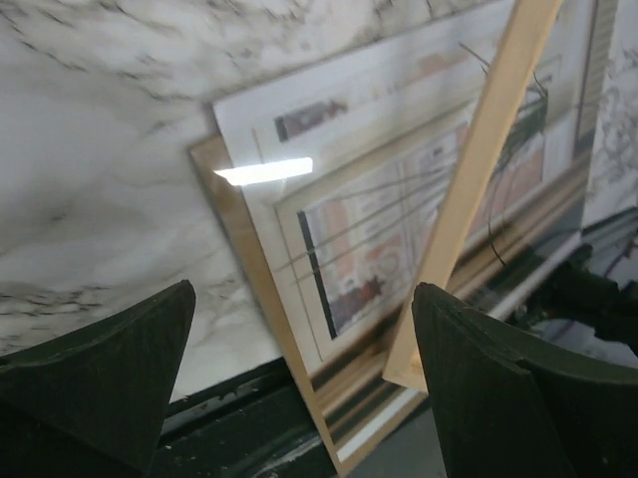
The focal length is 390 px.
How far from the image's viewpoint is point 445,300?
0.119 meters

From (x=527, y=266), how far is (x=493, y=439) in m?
0.388

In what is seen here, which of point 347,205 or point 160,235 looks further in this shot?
point 347,205

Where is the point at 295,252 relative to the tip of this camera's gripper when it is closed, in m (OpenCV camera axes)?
(-0.008, -0.014, 0.071)

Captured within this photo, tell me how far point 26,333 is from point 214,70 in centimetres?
13.2

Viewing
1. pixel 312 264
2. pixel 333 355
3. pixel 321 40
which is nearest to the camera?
pixel 321 40

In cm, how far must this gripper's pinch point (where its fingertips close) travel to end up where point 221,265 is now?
6.7

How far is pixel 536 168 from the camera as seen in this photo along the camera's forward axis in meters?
0.361

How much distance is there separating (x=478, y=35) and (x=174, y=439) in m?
0.312

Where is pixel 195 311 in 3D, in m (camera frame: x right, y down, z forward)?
(-0.064, 0.035, 0.199)

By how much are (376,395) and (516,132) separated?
9.72 inches

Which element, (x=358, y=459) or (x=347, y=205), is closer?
(x=347, y=205)

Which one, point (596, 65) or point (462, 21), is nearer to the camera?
point (462, 21)

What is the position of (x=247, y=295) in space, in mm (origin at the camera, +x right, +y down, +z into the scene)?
(-41, 28, 216)

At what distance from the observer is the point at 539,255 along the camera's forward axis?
0.432 metres

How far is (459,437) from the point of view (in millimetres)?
101

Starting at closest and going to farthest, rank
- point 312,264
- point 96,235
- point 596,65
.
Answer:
point 96,235
point 312,264
point 596,65

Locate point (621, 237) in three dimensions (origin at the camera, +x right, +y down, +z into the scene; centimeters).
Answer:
(49.6, -1.0, 63.9)

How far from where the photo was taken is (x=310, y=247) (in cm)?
22.6

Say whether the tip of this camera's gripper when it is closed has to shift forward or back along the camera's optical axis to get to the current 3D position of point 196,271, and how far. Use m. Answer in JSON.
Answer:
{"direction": "forward", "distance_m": 0.042}

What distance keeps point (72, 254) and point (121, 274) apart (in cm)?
2.1

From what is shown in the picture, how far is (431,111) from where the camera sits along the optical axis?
0.248m

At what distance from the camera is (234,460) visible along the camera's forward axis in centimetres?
25.6

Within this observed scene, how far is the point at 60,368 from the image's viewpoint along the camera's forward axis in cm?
7.1

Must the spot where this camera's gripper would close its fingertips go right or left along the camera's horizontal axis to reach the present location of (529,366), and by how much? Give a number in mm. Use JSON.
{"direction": "right", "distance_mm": 44}

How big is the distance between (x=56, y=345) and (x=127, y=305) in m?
0.096

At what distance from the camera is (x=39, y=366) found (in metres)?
0.071
